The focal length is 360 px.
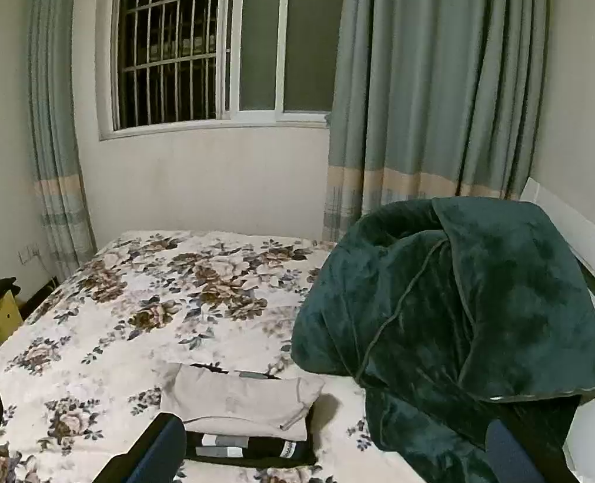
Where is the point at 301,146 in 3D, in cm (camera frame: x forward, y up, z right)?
(164.5, 44.4, 1.4)

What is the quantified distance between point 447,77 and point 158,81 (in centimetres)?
151.2

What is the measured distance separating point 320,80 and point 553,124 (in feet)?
3.422

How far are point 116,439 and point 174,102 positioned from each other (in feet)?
5.718

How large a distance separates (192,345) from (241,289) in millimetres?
303

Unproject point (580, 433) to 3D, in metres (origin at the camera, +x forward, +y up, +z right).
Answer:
(0.603, -0.445, 0.705)

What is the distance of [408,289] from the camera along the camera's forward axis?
2.855 ft

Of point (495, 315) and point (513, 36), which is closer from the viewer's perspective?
point (495, 315)

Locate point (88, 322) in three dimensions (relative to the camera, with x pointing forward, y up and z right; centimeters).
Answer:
(107.8, -24.2, -72.4)

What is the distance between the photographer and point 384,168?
5.135 feet

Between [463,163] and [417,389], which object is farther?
[463,163]

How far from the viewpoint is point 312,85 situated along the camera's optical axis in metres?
1.631

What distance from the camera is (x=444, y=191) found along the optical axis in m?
1.509

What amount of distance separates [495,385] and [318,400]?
42.1 cm

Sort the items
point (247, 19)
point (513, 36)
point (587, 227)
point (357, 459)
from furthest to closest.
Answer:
point (247, 19) → point (513, 36) → point (587, 227) → point (357, 459)

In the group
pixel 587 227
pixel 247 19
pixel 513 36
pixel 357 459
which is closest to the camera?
pixel 357 459

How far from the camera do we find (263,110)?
5.704 feet

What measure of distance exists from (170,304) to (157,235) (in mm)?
620

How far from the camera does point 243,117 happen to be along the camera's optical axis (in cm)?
174.4

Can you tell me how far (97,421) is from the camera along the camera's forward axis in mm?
721

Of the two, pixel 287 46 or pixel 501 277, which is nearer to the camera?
pixel 501 277

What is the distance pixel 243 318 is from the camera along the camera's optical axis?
1.097 meters

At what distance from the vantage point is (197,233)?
1.670 meters
